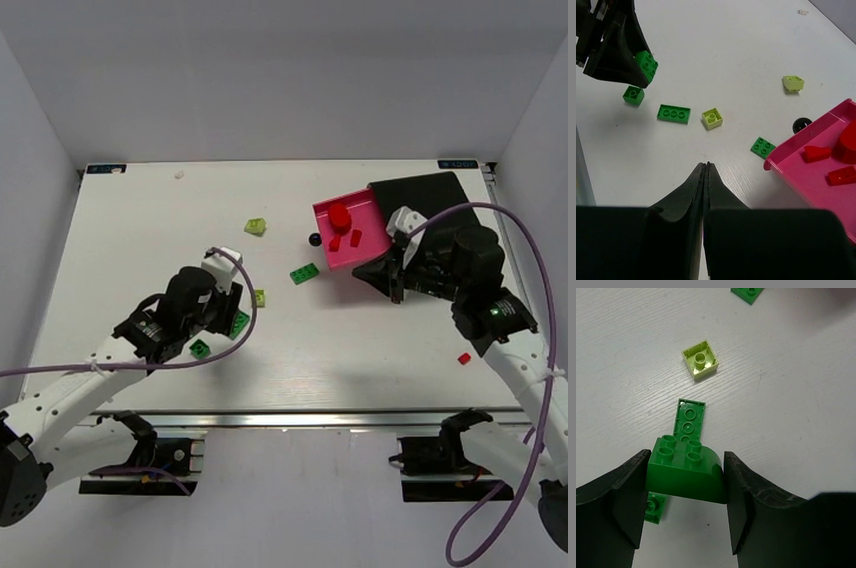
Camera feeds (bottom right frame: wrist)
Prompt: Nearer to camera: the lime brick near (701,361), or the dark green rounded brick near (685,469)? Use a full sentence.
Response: Of the lime brick near (701,361) and the dark green rounded brick near (685,469), the one in front from the camera's view is the dark green rounded brick.

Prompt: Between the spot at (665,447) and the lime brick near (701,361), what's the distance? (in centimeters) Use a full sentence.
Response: The Euclidean distance from the spot at (665,447) to the lime brick near (701,361) measures 16.7 centimeters.

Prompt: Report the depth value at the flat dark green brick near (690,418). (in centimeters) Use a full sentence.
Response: From the viewpoint of this photo, the flat dark green brick near (690,418) is 26.8 centimeters away.

